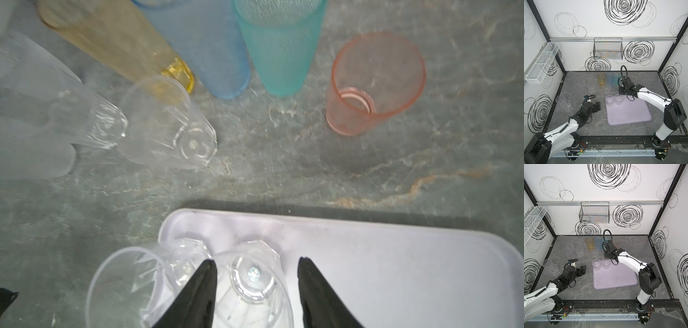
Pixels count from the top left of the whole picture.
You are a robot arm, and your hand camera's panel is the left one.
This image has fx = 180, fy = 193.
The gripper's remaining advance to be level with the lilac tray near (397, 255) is 7.1 cm.
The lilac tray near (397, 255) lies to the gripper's right.
